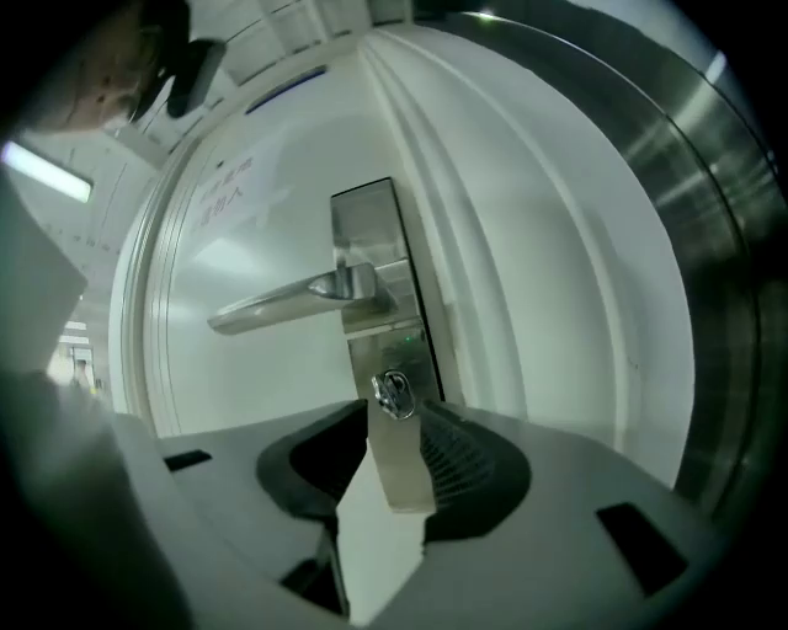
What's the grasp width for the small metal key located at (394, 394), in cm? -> The small metal key located at (394, 394): about 2.8 cm.
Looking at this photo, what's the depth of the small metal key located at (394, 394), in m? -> That's 0.135 m.
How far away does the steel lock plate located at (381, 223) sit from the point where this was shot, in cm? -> I'd estimate 16.1 cm.
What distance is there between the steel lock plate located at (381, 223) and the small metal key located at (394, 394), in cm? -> Somewhere around 14.7 cm.
